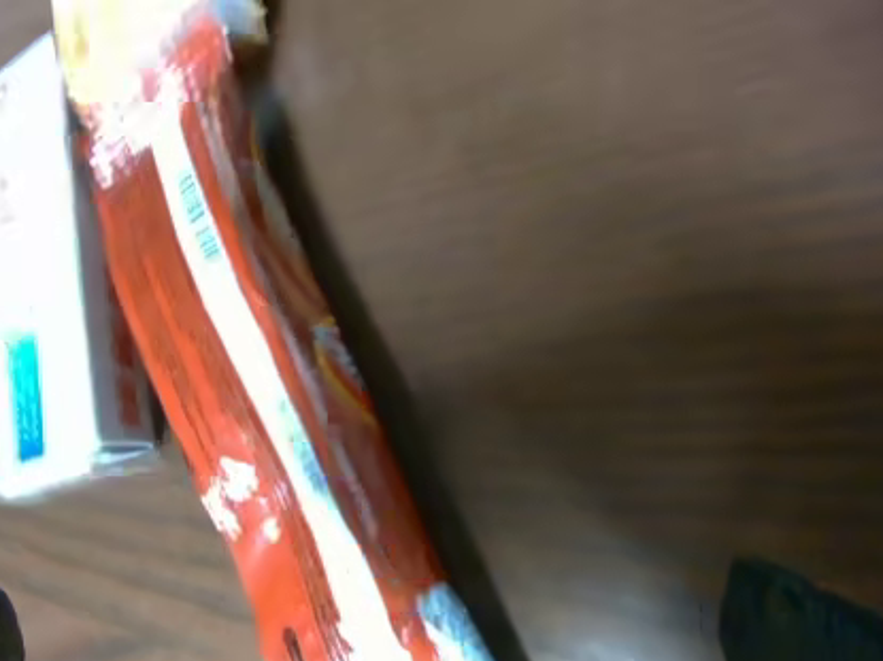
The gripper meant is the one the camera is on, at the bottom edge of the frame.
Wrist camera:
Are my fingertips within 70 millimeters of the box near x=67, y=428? no
